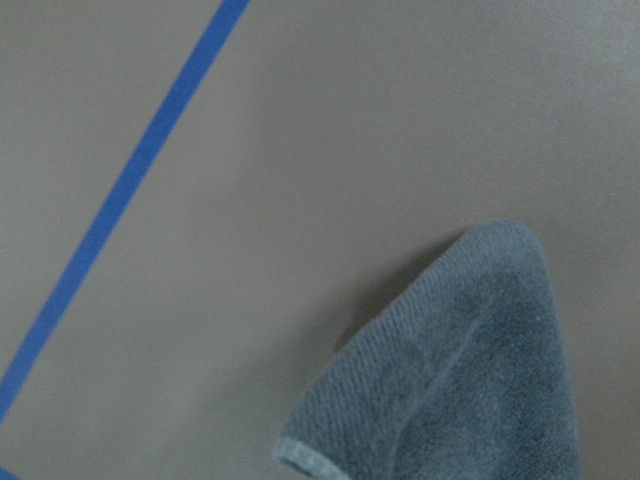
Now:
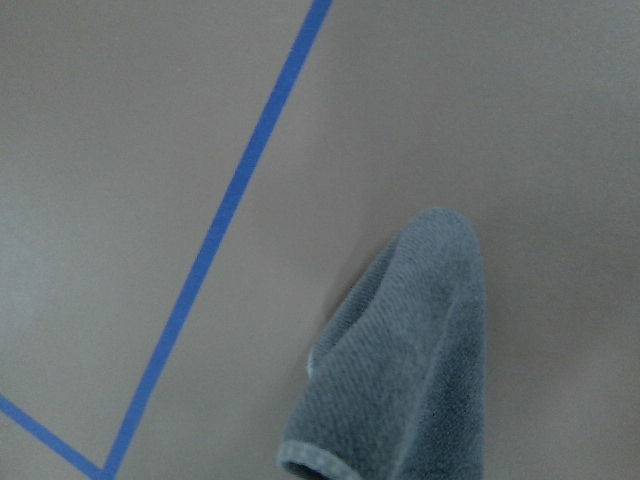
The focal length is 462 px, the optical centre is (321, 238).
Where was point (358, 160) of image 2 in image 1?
[328, 100]
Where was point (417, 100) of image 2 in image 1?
[407, 39]
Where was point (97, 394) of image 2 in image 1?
out of view
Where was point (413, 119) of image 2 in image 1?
[399, 61]
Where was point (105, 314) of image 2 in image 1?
out of view
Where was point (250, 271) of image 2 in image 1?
[179, 217]
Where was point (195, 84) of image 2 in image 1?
out of view
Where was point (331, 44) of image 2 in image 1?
out of view
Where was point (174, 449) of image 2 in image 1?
[60, 422]
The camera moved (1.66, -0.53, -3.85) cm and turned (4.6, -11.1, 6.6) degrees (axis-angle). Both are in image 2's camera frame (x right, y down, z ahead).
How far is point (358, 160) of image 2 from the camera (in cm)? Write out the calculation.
Same point in image 1: (328, 100)
Lens distortion: small
Without the rotation = (328, 100) rotated by (-4.6, 11.1, -6.6) degrees = (404, 132)
Disparity in x = 404 - 358 = 46 px
Pixels from centre = 404 - 321 = 83 px
Depth = (focal length · move right - pixels from centre · move ahead) / disparity = (462 · 1.66 - 83 · (-3.85)) / 46 = (766.92 - (-319.55)) / 46 = 1086.47 / 46 = 23.6 cm
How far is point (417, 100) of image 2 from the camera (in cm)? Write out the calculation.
Same point in image 1: (407, 39)
Lens distortion: small
Without the rotation = (407, 39) rotated by (-4.6, 11.1, -6.6) degrees = (477, 59)
Disparity in x = 477 - 417 = 60 px
Pixels from centre = 477 - 321 = 156 px
Depth = (focal length · move right - pixels from centre · move ahead) / disparity = (462 · 1.66 - 156 · (-3.85)) / 60 = (766.92 - (-600.6)) / 60 = 1367.52 / 60 = 22.8 cm
